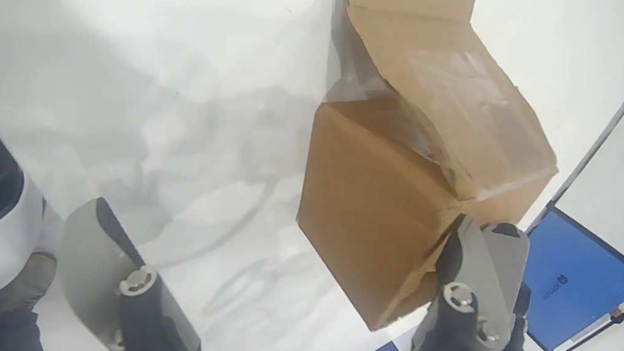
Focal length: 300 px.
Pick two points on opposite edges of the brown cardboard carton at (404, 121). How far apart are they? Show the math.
Real span ≈ 10.0 cm
Endpoints: (306, 168), (504, 75)
Apparent span = sqrt((504 - 306)^2 + (168 - 75)^2) = 219 px
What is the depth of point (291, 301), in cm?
26.8
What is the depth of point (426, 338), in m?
0.077
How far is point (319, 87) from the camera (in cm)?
13.6
